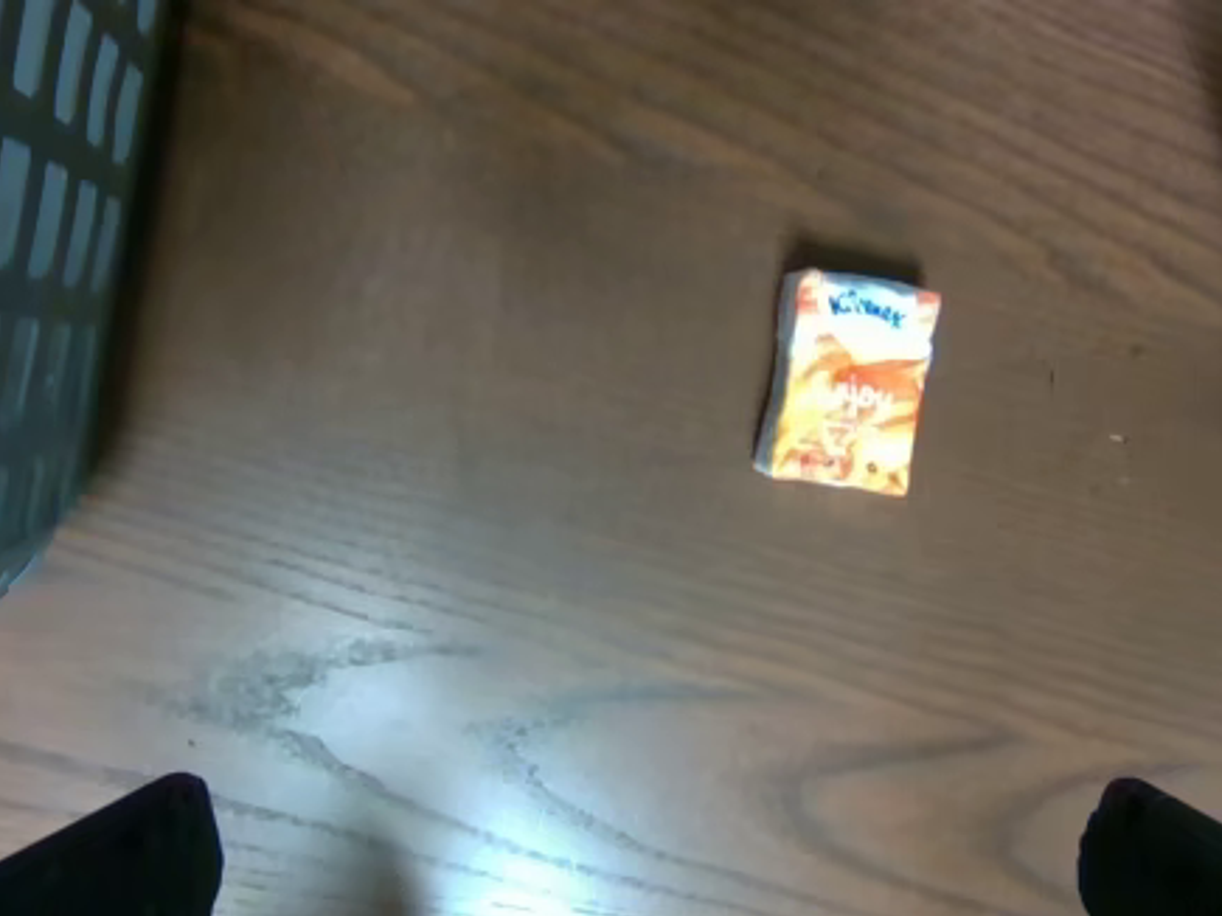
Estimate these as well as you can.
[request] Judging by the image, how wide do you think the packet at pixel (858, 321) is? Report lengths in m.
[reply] Roughly 0.052 m.
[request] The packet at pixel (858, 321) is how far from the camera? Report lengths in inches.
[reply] It's about 12.2 in away.
